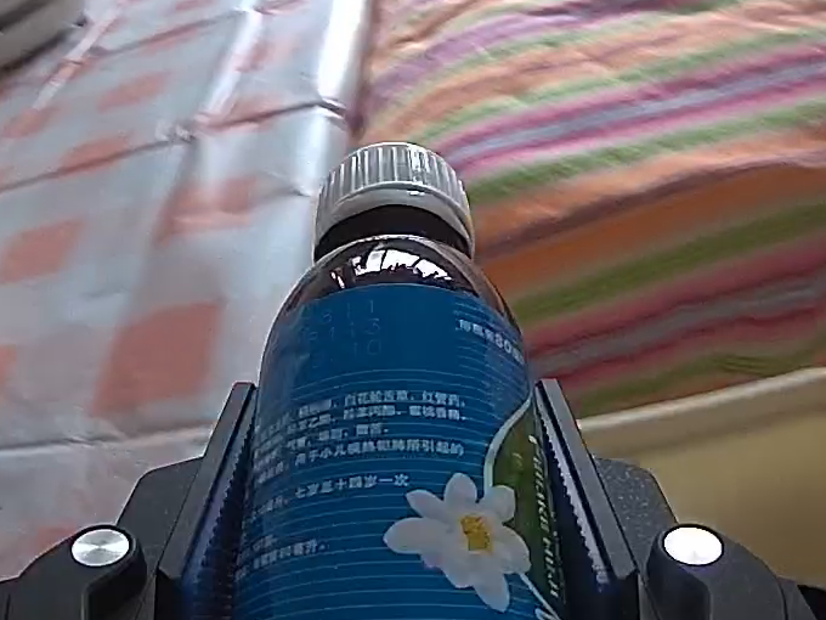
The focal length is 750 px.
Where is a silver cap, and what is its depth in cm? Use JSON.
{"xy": [397, 170], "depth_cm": 13.7}
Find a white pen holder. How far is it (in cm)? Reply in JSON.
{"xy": [12, 6], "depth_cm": 74.1}
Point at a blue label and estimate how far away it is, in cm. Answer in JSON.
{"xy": [397, 593], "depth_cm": 7.0}
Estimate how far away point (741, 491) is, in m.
0.209
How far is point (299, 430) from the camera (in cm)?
8.8
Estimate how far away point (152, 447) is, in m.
0.255
